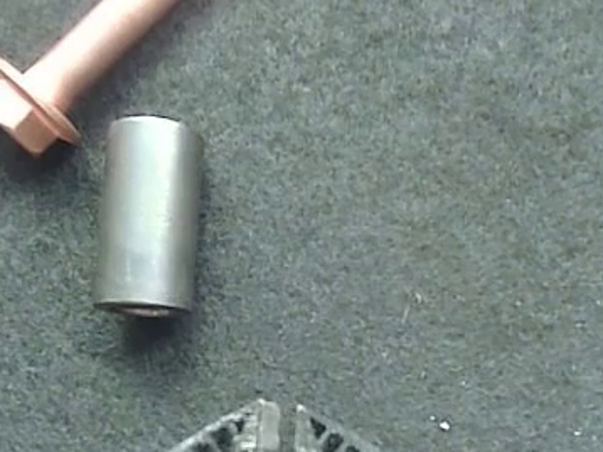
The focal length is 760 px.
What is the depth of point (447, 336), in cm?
14.2
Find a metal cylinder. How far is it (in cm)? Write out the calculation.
Position in the image: (149, 215)
Endpoints: (143, 314), (156, 117)
Size in the image = √((156 − 143)² + (314 − 117)²) = 197 px
True size ≈ 3.7 cm
Depth = focal length × true size ÷ size in the image = 760 × 3.7 ÷ 197 = 14.3 cm
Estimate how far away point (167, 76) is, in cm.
16.2
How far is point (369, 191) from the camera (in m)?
0.150
